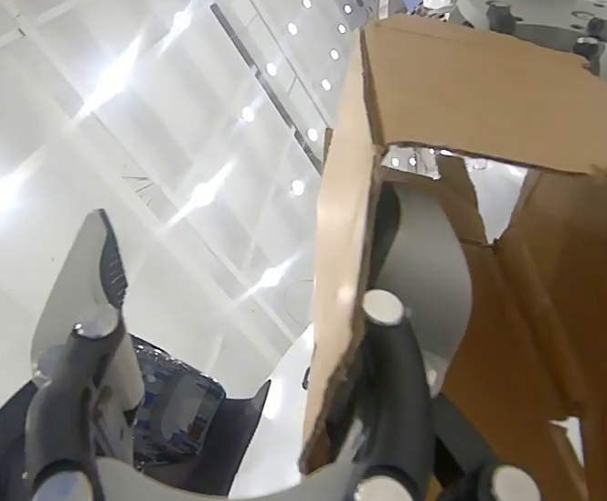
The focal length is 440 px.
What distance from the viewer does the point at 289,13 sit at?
6.57 metres

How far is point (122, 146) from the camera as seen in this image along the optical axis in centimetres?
428.7

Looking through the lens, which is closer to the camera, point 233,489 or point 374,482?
point 374,482

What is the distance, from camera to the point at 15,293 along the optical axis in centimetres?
341.1

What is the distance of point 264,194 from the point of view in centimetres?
560.8

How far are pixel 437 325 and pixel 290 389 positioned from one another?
1.182 ft

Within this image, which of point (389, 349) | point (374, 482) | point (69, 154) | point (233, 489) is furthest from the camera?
point (69, 154)

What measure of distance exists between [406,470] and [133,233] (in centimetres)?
448.1

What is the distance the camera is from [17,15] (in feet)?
12.00

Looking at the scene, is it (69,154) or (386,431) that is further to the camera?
(69,154)

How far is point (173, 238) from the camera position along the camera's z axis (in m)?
4.54

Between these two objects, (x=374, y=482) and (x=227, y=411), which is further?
(x=227, y=411)

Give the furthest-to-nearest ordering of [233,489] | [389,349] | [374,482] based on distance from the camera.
1. [233,489]
2. [389,349]
3. [374,482]

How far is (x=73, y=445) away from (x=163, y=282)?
4520 millimetres

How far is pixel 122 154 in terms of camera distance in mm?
4284

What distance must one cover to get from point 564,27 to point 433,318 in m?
0.18

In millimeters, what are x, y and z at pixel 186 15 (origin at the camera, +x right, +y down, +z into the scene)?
(-1388, -3023, 5158)

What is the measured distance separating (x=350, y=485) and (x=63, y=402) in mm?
47

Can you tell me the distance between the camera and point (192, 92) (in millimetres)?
5083

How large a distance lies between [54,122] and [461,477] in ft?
15.22

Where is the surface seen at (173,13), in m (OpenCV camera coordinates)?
(-1.541, -3.027, 5.091)

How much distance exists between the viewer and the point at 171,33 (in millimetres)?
4981

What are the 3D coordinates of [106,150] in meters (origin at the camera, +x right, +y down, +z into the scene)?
(-1.942, -1.033, 4.163)
